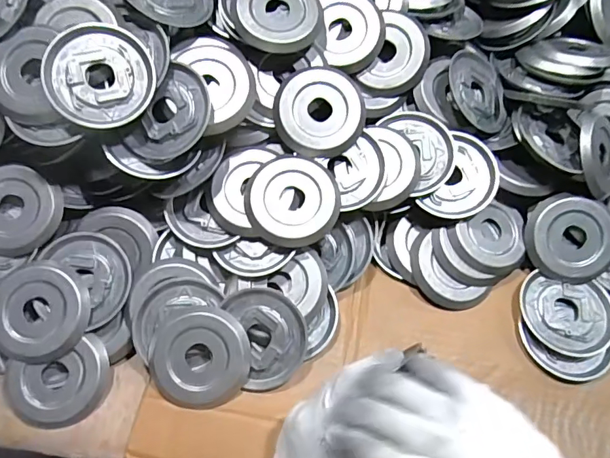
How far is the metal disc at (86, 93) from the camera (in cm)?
38.7
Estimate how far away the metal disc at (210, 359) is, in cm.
39.3
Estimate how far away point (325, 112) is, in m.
0.426
